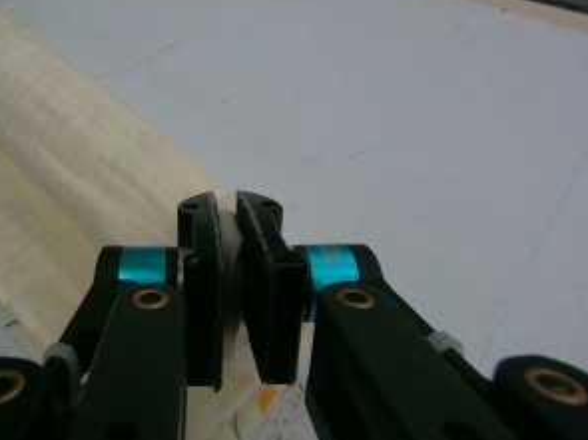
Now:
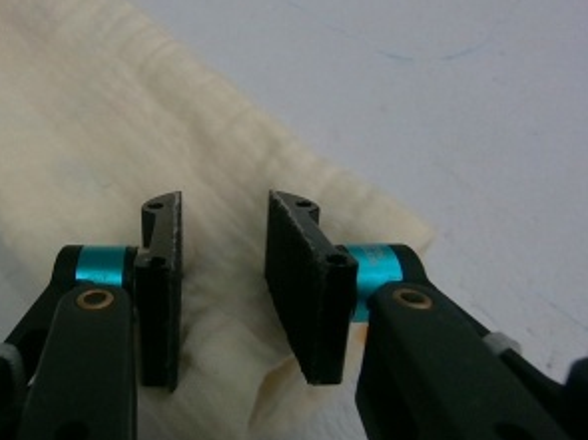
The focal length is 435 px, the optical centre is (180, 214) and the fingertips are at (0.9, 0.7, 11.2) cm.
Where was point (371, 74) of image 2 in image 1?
[287, 176]
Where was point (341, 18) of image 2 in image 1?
[264, 130]
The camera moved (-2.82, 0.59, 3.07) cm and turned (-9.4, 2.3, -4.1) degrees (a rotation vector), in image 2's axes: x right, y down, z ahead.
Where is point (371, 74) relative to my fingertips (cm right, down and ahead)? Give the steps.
In image 1: (287, 176)
Lens distortion: small
Corrected for the turn = (287, 176) rotated by (9.4, -2.3, 4.1) degrees = (276, 111)
Parallax in x = 276 − 371 = -95 px
Pixels from centre = 276 − 180 = 96 px
Depth = (focal length × move right − pixels from centre × move ahead) ÷ parallax = (435 × (-2.82) − 96 × 3.07) ÷ (-95) = (-1226.7 − 294.72) ÷ (-95) = -1521.42 ÷ (-95) = 16.0 cm
Right of the camera = (x − centre x) × depth ÷ focal length = (371 − 180) × 16.0 ÷ 435 = 7.0 cm
Down from the camera = (y − centre y) × depth ÷ focal length = (74 − 214) × 16.0 ÷ 435 = -5.1 cm
From the fingertips = (right, down, depth) − fingertips = (7.0, -5.1, 16.0) − (0.9, 0.7, 11.2) = (6.1, -5.8, 4.8) cm
Between the fingers? no
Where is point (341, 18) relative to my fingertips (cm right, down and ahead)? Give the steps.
In image 1: (264, 130)
Lens distortion: small
Corrected for the turn = (264, 130) rotated by (9.4, -2.3, 4.1) degrees = (258, 60)
Parallax in x = 258 − 341 = -83 px
Pixels from centre = 258 − 180 = 78 px
Depth = (focal length × move right − pixels from centre × move ahead) ÷ parallax = (435 × (-2.82) − 78 × 3.07) ÷ (-83) = (-1226.7 − 239.46) ÷ (-83) = -1466.16 ÷ (-83) = 17.7 cm
Right of the camera = (x − centre x) × depth ÷ focal length = (341 − 180) × 17.7 ÷ 435 = 6.6 cm
Down from the camera = (y − centre y) × depth ÷ focal length = (18 − 214) × 17.7 ÷ 435 = -8.0 cm
From the fingertips = (right, down, depth) − fingertips = (6.6, -8.0, 17.7) − (0.9, 0.7, 11.2) = (5.7, -8.7, 6.5) cm
Between the fingers? no
